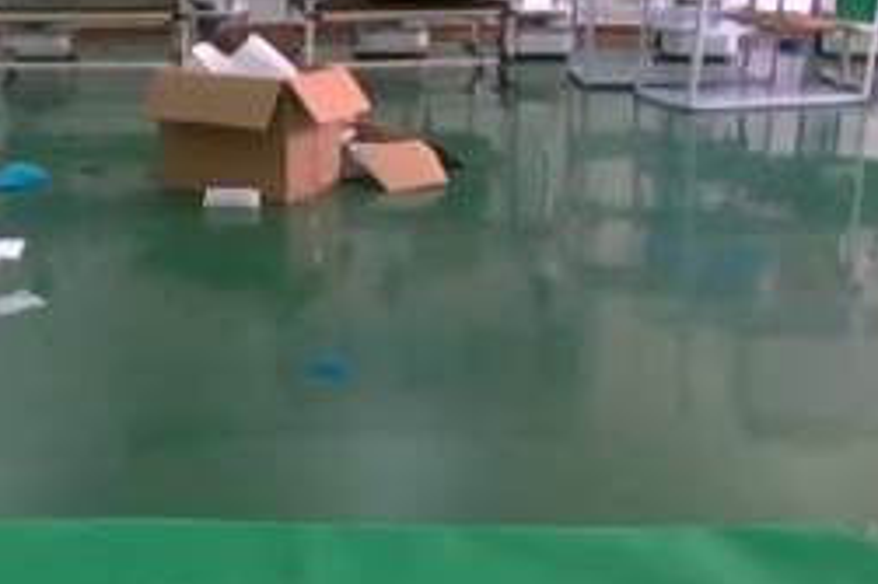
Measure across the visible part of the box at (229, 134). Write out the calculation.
True size: about 57.0 cm
Opposite edges: (162, 134), (341, 134)
Apparent size = 341 - 162 = 179 px
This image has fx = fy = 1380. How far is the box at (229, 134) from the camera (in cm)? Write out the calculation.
Depth = focal length * true size / apparent size = 1380 * 57.0 / 179 = 439.4 cm
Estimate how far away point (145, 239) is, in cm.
422.6
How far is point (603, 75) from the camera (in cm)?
666.5
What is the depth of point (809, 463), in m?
2.922
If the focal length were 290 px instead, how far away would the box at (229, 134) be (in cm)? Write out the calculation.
Depth = focal length * true size / apparent size = 290 * 57.0 / 179 = 92.3 cm
